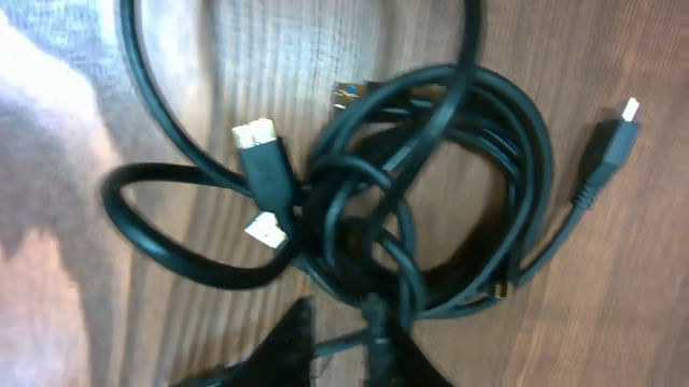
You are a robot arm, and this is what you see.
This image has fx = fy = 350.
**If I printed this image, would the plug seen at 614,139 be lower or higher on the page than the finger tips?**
higher

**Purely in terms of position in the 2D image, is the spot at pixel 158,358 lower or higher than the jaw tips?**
lower

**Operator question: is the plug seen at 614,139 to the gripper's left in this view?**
no

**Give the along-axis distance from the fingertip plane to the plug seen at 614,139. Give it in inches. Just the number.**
3.5

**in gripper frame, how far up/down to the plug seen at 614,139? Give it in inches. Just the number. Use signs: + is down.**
-0.9

